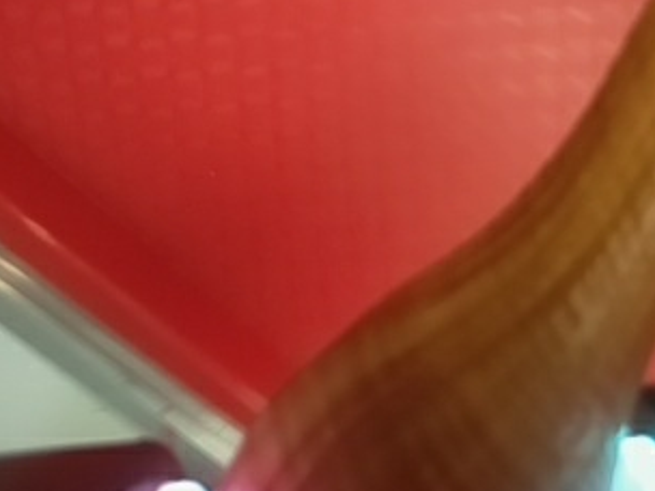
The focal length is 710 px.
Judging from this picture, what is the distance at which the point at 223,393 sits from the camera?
0.179m

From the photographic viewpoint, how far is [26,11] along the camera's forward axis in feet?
0.561

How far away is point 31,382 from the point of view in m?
0.196

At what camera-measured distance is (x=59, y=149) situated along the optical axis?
0.588 feet

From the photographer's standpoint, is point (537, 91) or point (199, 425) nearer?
point (537, 91)

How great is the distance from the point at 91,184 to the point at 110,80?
0.085ft

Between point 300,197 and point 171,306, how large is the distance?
42mm

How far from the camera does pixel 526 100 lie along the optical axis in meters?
0.165

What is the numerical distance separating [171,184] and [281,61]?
40 mm

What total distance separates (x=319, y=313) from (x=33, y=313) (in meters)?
0.073

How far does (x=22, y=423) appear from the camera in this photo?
0.201 metres

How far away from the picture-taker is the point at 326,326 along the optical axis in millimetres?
185

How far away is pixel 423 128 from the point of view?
169mm

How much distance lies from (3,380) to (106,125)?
0.250ft

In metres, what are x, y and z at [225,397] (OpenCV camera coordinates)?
(-0.025, 0.038, 0.180)

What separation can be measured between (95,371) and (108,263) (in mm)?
33

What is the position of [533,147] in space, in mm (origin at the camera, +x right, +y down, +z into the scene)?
(49, -24, 168)

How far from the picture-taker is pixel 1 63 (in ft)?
0.574

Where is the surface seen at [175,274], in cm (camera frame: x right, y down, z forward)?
(-3.8, 0.7, 18.4)
